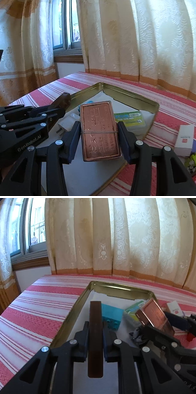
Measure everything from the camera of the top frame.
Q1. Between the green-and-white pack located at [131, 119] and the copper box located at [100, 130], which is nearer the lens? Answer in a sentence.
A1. Looking at the copper box located at [100, 130] and the green-and-white pack located at [131, 119], the camera sits closer to the copper box.

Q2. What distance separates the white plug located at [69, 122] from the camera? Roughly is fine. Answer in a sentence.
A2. The white plug located at [69, 122] has a depth from the camera of 8 in.

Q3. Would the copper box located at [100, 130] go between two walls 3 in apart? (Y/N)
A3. Y

